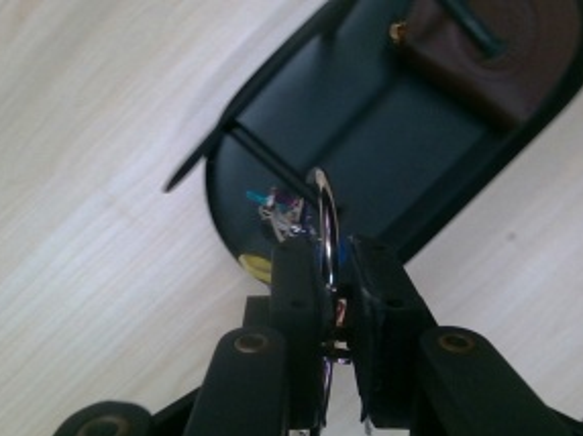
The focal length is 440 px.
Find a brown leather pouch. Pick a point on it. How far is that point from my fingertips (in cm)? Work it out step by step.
Where the fingertips would meet: pixel (325, 274), depth ≈ 11.4 cm
Brown leather pouch: pixel (490, 47), depth ≈ 26.8 cm
Forward = object depth - fingertip depth = 26.8 - 11.4 = 15.4 cm
Right of the fingertips ≈ 11.4 cm
Down from the fingertips ≈ -12.8 cm
Straight-line distance = sqrt(forward^2 + right^2 + down^2) = sqrt(15.4^2 + 11.4^2 + (-12.8)^2) = 23.0 cm
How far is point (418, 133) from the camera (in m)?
0.303
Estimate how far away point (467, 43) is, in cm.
26.6
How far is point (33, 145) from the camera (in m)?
0.288
